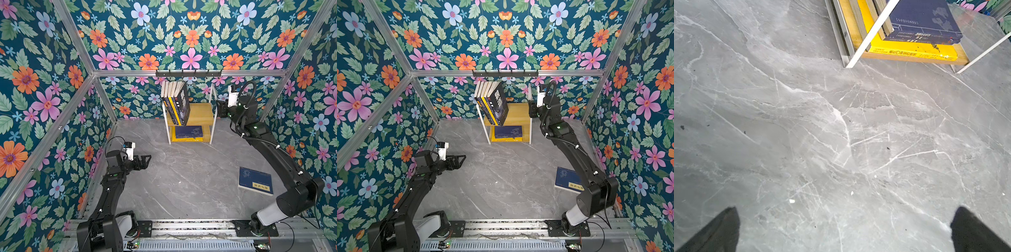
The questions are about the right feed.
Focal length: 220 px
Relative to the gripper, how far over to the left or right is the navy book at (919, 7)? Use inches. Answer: 5.0 in right
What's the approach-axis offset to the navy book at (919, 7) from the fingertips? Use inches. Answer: 12.9 in
